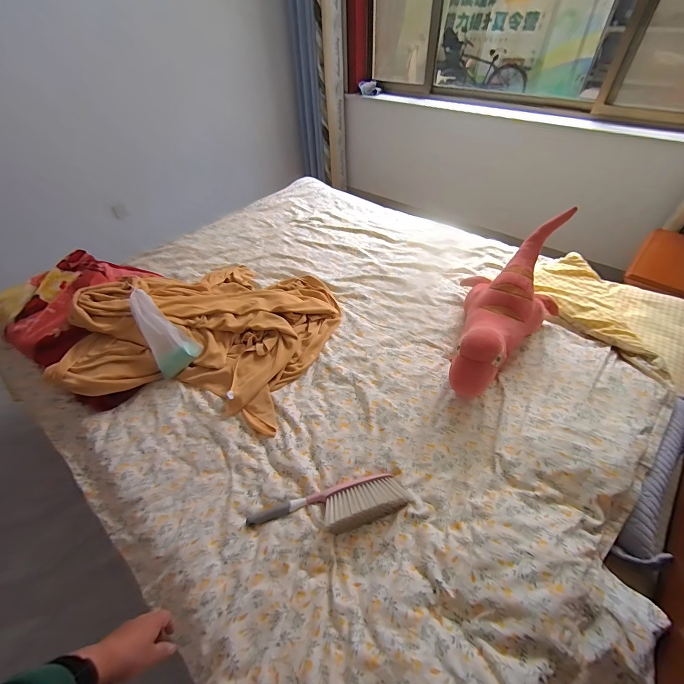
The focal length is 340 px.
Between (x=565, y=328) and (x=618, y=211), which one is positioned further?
(x=618, y=211)

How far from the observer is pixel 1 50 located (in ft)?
3.248

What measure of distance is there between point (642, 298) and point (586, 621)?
110.3 centimetres

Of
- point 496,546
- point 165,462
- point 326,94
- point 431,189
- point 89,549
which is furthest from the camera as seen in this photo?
point 431,189

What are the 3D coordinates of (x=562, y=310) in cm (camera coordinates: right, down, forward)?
(74.1, -10.6, 113.1)

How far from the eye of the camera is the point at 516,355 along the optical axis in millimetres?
1078

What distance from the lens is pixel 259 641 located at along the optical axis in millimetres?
639

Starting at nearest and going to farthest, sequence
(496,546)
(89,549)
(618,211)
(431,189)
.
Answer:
(496,546) < (89,549) < (618,211) < (431,189)

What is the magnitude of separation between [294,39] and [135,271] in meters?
1.892

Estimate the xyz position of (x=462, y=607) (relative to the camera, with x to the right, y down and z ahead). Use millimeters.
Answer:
(223, 492, 623)

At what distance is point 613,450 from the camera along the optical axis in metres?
0.755

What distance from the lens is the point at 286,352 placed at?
42.76 inches

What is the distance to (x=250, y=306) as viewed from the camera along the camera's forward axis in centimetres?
119.1

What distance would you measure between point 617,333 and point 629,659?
798 mm

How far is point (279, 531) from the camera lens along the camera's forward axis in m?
0.770

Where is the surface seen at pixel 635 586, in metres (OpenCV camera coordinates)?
(0.598, 0.496, 0.684)

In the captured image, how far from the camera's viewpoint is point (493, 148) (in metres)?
2.202

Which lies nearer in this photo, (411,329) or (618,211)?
(411,329)

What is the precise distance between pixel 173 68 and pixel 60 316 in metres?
1.280

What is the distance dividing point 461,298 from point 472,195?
1.538 m

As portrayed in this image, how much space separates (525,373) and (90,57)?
1.874 m

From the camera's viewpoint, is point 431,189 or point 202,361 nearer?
point 202,361

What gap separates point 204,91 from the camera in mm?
1824
